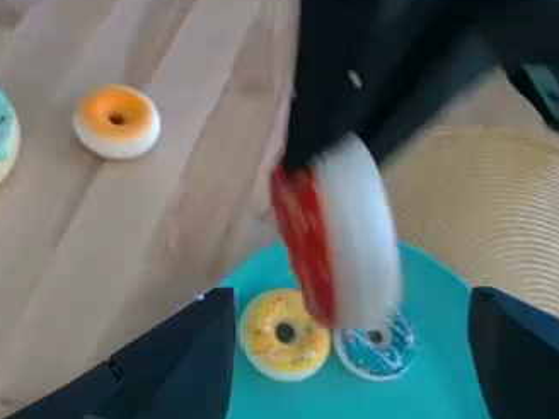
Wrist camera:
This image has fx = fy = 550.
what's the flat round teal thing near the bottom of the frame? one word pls plate
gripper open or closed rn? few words closed on a red donut
For this image, is the camera closer to pixel column 265, row 22 or not, when compared with pixel column 409, row 389? (Y/N) N.
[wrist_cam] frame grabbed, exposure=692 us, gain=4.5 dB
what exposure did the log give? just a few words 692 us
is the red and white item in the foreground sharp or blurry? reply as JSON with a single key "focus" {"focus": "blurry"}
Please tell me the depth of pixel column 9, row 179 as seen from the camera. Give it in centimetres. Tell me briefly. That's 31.7 centimetres.
Quick one: depth of the yellow donut at column 280, row 334 in centimetres? Use a full sentence. The yellow donut at column 280, row 334 sits about 29.0 centimetres away.
